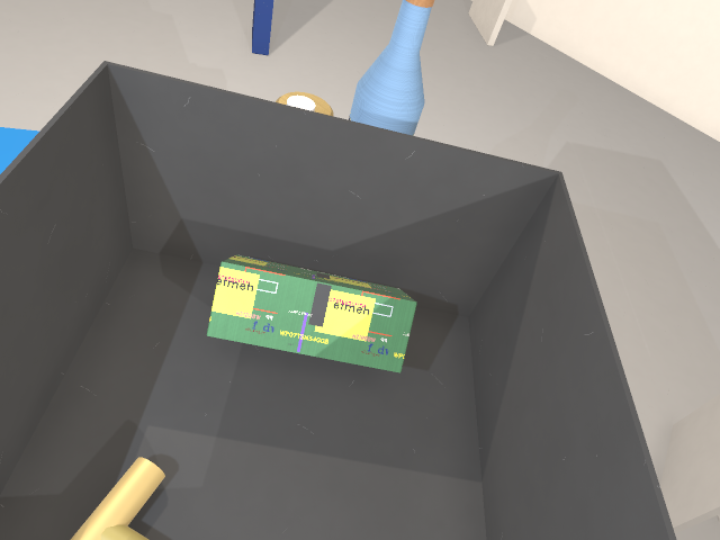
Checking: how far is point (267, 470) from my camera right now? Answer: 0.451 metres.
is point (441, 294) behind the box at (311, 313) depth-wise
True or false? Answer: True.
Need to know if point (43, 379) is further from the camera than point (339, 98). True or false? Answer: False.
What's the z-distance of point (451, 473) from the camera? Answer: 0.487 metres.
What depth does the camera see point (425, 72) at? Answer: 2.545 metres.
From this vantage point, how far off is point (595, 222)? Answer: 2.018 metres.
